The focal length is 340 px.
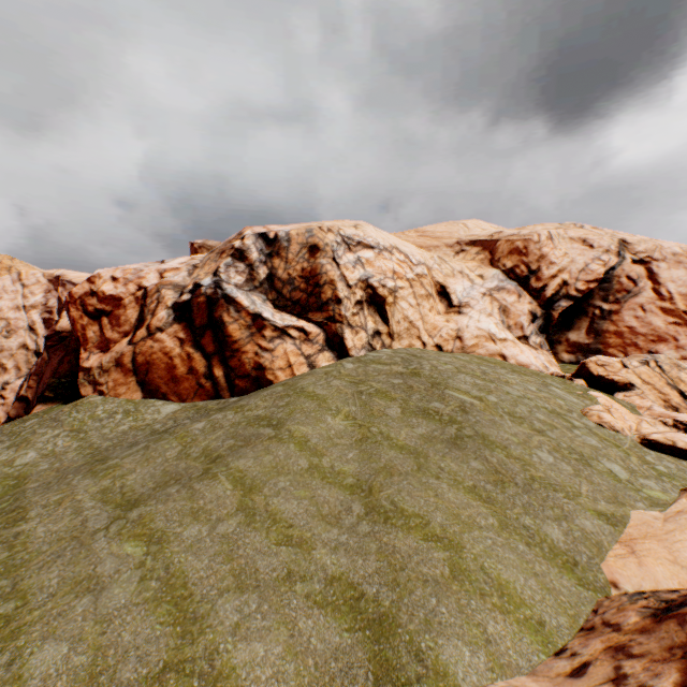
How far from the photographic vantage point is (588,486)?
13125mm

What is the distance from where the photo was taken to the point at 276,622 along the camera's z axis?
7812mm

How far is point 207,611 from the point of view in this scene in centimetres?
811

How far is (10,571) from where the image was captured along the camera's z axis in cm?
996

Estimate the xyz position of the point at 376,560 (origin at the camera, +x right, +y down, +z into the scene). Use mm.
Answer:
(882, 5858, 9258)

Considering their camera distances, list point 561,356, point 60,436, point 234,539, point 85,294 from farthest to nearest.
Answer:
point 561,356, point 85,294, point 60,436, point 234,539

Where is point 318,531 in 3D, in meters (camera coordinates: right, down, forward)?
(-0.77, 5.74, 10.47)

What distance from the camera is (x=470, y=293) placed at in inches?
1363

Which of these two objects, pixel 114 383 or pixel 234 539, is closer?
pixel 234 539

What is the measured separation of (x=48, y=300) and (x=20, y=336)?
6.42 meters

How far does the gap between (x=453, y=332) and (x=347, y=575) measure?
25.4 meters

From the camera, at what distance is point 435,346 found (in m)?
30.0

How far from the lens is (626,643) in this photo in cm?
654

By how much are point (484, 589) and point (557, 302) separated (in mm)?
33895

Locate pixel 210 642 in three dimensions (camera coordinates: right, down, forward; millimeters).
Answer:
(-2842, 6408, 7363)

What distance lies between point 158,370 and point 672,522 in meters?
29.1

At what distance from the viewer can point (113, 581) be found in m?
9.01

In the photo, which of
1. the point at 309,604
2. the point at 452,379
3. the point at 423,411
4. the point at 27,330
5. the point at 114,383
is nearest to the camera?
the point at 309,604

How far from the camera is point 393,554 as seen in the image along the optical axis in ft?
30.8

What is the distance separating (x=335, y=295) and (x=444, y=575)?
787 inches

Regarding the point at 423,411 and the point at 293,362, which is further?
the point at 293,362

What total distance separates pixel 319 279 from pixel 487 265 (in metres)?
22.0

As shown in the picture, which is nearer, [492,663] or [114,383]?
[492,663]
